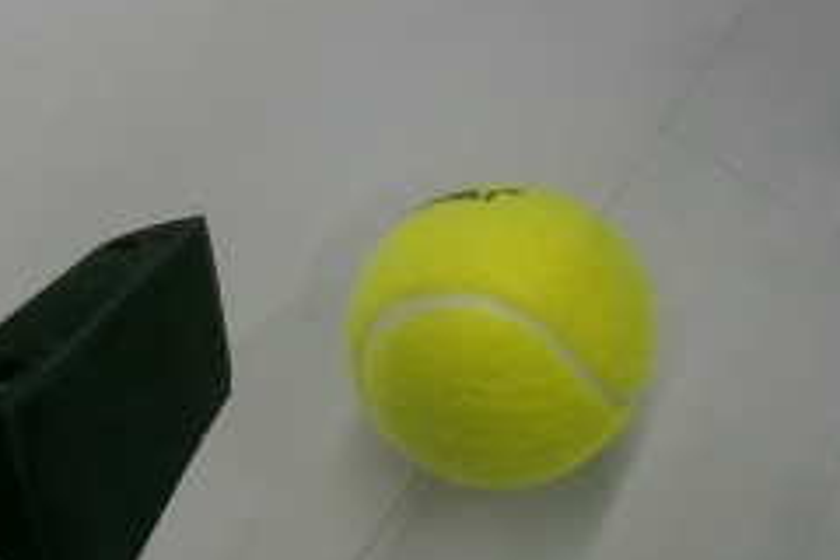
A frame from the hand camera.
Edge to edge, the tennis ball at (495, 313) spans 6 centimetres.
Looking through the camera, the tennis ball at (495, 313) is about 14 centimetres away.
